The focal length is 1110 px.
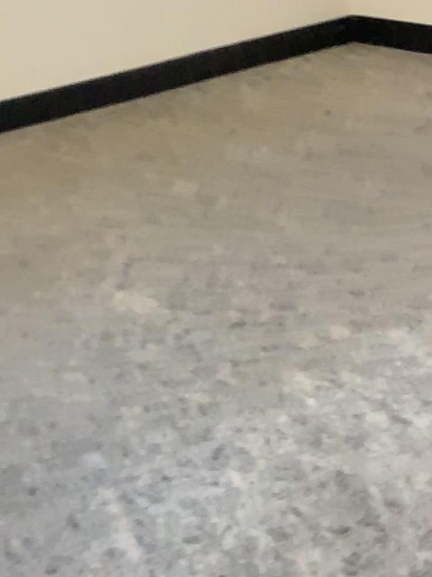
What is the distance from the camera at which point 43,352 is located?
1.91m

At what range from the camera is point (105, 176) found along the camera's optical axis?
276 centimetres

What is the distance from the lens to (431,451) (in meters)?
1.56

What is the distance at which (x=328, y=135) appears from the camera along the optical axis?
292 cm

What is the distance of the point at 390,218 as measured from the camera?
92.5 inches

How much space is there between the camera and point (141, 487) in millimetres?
1516

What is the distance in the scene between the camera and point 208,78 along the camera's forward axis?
355cm

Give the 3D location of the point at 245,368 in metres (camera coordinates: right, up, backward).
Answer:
(0.05, -0.13, -1.80)

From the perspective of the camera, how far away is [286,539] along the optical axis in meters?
1.39

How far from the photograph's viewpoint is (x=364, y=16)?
377 cm
